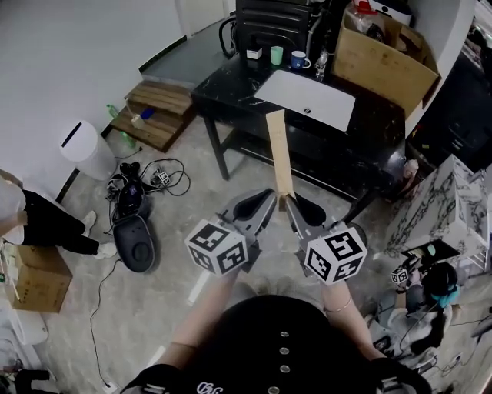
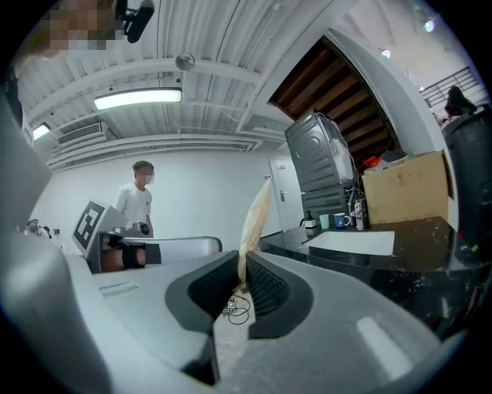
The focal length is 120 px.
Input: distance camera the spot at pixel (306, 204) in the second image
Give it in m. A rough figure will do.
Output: 1.2m.
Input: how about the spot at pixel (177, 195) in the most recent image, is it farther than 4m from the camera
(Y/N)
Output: N.
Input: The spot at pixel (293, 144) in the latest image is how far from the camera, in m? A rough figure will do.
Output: 1.3m.
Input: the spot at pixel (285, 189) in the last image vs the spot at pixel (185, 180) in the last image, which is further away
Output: The spot at pixel (285, 189) in the last image.
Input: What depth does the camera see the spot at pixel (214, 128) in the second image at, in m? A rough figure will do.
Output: 2.2m.
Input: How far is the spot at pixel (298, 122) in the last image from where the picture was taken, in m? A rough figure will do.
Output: 1.1m.
